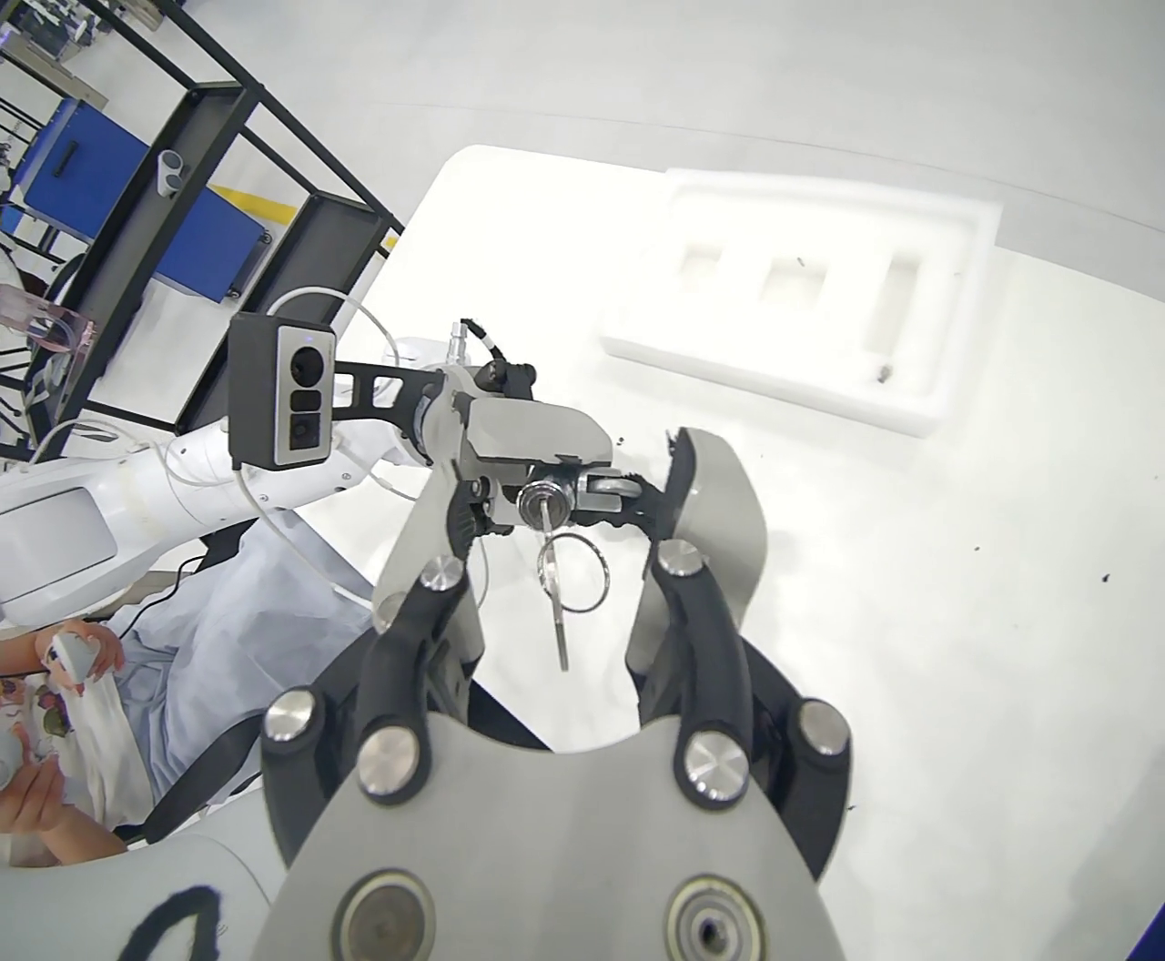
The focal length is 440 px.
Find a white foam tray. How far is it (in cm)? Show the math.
Position in the image: (826, 295)
Edge pixels: (649, 238), (973, 325)
Size in pixels = √((973 − 649)² + (325 − 238)²) = 335 px
Real size ≈ 30.3 cm
Depth = focal length × real size ÷ size in pixels = 440 × 30.3 ÷ 335 = 39.8 cm
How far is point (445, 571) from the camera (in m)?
0.087
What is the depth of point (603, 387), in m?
0.477
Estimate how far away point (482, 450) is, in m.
0.164
